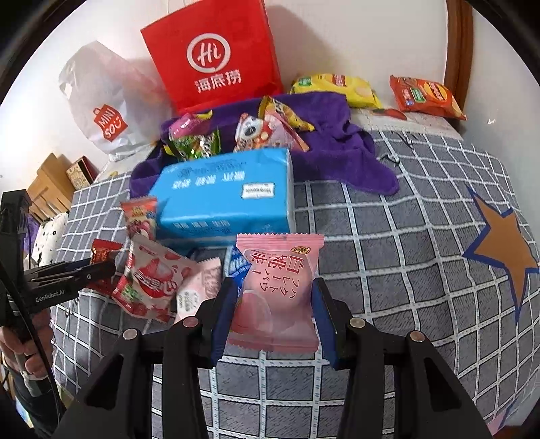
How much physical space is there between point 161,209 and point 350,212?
7.57 inches

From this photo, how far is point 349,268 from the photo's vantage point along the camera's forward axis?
0.583ft

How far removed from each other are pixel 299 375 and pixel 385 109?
1.518 feet

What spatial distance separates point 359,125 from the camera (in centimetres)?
30.2

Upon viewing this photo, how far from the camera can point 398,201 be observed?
0.667 feet

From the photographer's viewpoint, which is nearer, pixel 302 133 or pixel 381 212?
pixel 381 212

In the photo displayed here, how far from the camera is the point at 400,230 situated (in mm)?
185

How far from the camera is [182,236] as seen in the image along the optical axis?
19.5 centimetres

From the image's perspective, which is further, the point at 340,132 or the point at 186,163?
the point at 340,132

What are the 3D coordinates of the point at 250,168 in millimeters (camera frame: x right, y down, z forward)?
(-21, -56, 183)

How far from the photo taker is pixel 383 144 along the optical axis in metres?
0.256

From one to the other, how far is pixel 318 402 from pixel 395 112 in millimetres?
480

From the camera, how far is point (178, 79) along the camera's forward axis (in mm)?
302

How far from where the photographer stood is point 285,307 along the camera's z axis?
10.4 centimetres

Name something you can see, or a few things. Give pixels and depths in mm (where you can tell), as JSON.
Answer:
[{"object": "grey checked cloth", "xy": [387, 236], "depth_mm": 186}, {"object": "white Miniso bag", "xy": [101, 101]}, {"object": "red packet", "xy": [101, 252], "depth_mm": 176}, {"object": "red paper bag", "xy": [216, 57], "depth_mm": 270}, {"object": "blue tissue pack", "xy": [226, 196], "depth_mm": 172}, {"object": "yellow chip bag", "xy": [333, 88], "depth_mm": 327}]

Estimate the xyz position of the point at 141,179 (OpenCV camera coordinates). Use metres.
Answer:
(-0.195, -0.074, 0.254)

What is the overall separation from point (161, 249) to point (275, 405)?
0.164 meters

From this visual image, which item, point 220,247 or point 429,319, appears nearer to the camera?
point 429,319
